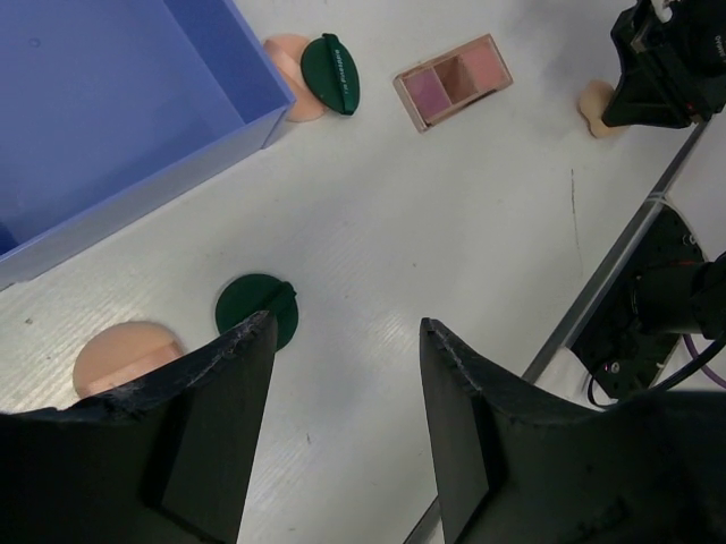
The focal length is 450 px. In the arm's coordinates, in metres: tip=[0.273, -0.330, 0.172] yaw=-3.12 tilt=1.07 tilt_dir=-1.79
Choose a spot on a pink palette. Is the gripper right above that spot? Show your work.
Pink palette: pixel (449, 82)
Where the gripper would land: (259, 330)
Gap right in the picture ≈ 0.139 m
Gap up in the picture ≈ 0.199 m
Picture right, in the arm's axes = (cos(yaw), sin(yaw)) = (cos(-3.12), sin(-3.12)) = (-1.000, -0.022)
Picture up, in the arm's axes = (-sin(yaw), cos(yaw)) = (0.022, -1.000)
Move = gap right × picture right + gap up × picture up = 0.139 × (-1.000, -0.022) + 0.199 × (0.022, -1.000) = (-0.135, -0.202) m
New position = tip + move = (0.273, -0.330) + (-0.135, -0.202) = (0.138, -0.532) m
Length of the move = √((-0.135)² + (-0.202)²) = 0.243 m
Lined up (within 0.02 m)? 0.243 ≥ 0.02, so no
